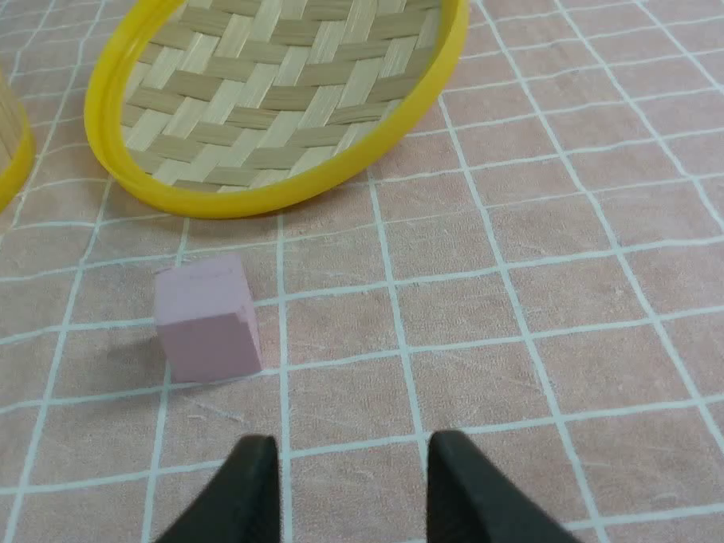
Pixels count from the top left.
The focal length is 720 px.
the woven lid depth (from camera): 41.2 cm
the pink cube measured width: 3.7 cm
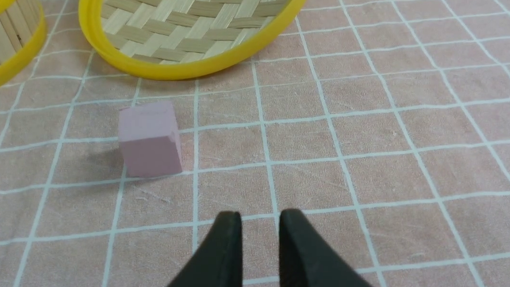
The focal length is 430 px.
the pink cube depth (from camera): 26.2 cm
